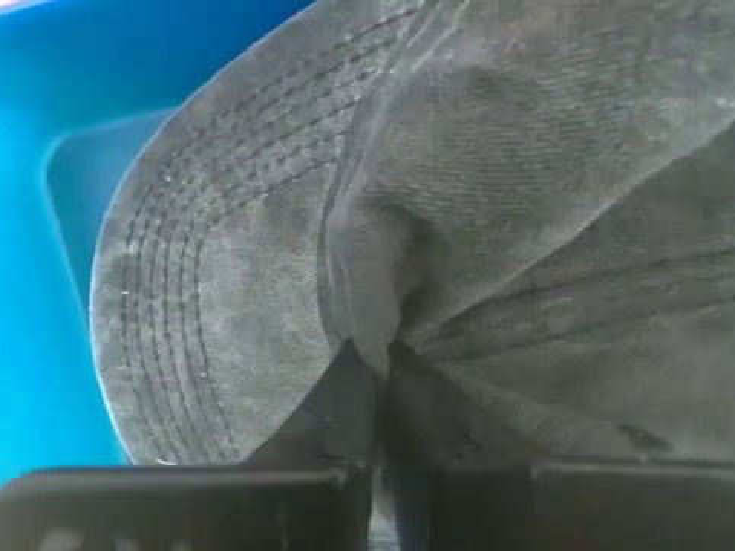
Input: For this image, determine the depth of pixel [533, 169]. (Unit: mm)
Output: 104mm.
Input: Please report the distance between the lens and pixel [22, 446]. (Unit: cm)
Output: 13.4cm.
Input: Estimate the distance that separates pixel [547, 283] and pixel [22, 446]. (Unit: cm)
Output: 15.0cm.
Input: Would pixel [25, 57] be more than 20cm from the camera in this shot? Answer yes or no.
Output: No.
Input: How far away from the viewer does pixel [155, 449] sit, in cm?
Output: 11.5cm.
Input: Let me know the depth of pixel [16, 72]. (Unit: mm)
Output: 118mm.
